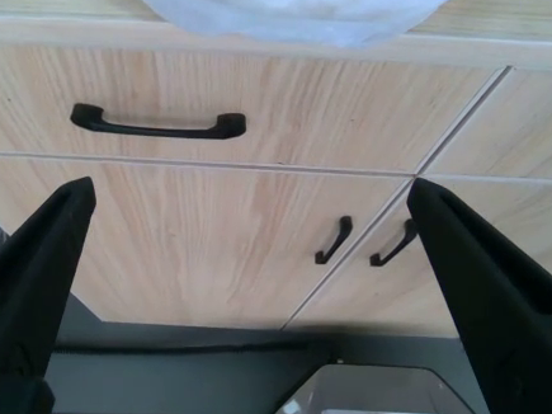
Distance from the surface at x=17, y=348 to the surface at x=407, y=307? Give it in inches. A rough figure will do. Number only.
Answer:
31
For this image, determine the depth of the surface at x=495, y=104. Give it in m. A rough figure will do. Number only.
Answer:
0.31
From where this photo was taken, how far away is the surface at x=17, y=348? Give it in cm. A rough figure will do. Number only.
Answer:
8
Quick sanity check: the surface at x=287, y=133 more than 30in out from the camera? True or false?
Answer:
false
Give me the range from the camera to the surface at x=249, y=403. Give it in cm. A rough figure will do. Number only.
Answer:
92
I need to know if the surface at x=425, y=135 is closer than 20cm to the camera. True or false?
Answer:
false
